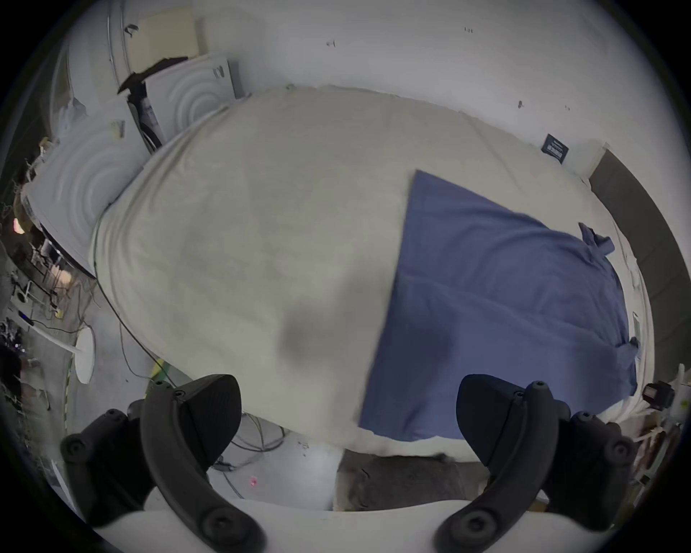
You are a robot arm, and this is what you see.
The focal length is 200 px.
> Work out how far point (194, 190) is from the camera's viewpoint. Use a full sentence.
From the viewpoint of this photo, point (194, 190) is 11.0 inches away.
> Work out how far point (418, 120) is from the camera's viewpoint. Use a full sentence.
From the viewpoint of this photo, point (418, 120) is 17.6 inches away.
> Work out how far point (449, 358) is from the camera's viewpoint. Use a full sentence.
From the viewpoint of this photo, point (449, 358) is 6.8 inches away.
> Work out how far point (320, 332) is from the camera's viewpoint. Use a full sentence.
From the viewpoint of this photo, point (320, 332) is 7.2 inches away.
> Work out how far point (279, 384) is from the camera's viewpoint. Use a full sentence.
From the viewpoint of this photo, point (279, 384) is 6.4 inches away.
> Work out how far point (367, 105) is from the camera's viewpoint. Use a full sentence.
From the viewpoint of this photo, point (367, 105) is 19.6 inches away.
